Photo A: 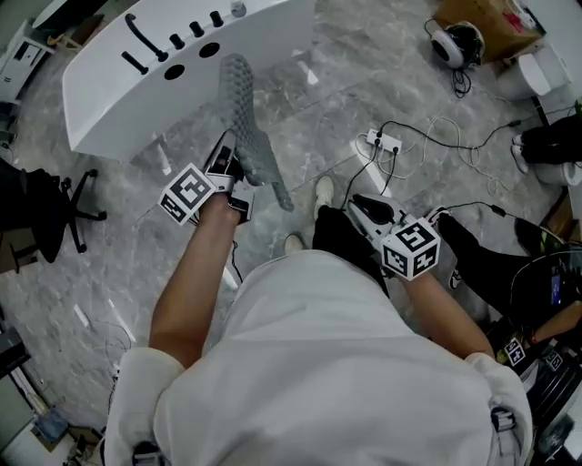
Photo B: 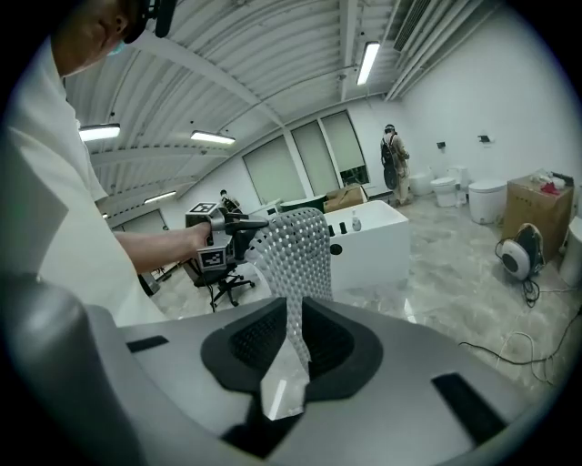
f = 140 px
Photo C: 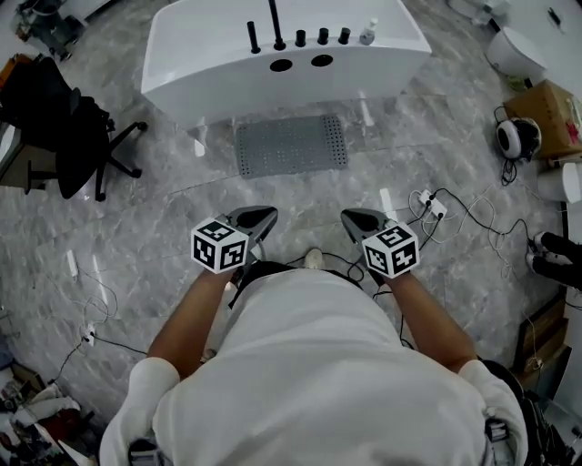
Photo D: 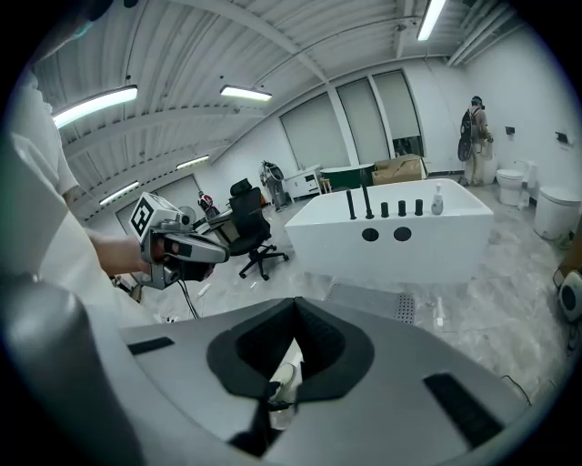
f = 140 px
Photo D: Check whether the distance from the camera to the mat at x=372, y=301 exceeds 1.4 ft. yes
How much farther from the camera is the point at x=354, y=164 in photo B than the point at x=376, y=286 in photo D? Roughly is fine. 8 ft
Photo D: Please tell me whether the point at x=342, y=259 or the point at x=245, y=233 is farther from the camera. the point at x=245, y=233
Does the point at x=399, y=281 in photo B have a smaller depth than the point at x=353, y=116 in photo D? yes
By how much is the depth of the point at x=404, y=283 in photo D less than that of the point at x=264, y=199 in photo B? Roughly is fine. 12 ft
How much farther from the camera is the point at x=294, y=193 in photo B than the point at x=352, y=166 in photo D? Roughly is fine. 4 ft
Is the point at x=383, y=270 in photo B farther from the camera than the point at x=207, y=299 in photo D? no
